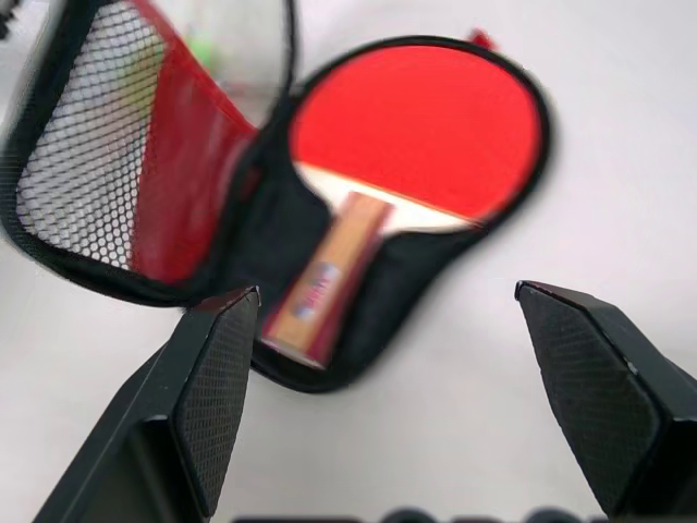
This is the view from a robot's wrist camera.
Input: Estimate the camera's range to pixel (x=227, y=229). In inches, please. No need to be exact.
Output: 10
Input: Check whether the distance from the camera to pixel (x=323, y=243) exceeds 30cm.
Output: nope
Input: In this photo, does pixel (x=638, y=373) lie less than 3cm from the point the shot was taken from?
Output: nope
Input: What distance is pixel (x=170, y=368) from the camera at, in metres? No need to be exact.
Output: 0.07
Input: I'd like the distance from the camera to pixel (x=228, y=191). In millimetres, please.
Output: 253
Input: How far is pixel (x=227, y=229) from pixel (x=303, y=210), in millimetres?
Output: 45
